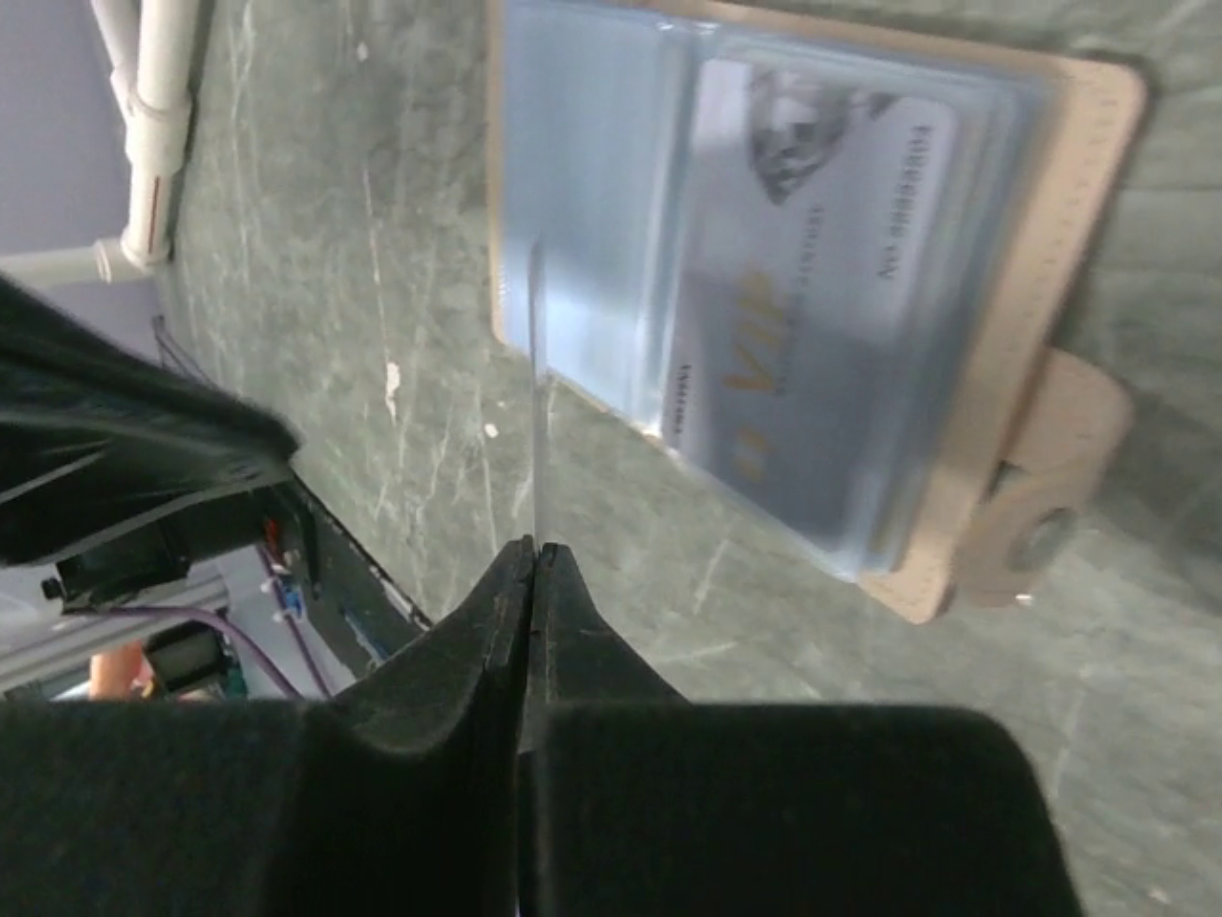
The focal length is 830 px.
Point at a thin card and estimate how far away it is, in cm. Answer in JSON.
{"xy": [820, 153], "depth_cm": 14.3}
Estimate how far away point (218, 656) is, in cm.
101.1
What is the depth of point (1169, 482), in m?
0.125
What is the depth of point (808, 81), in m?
0.141
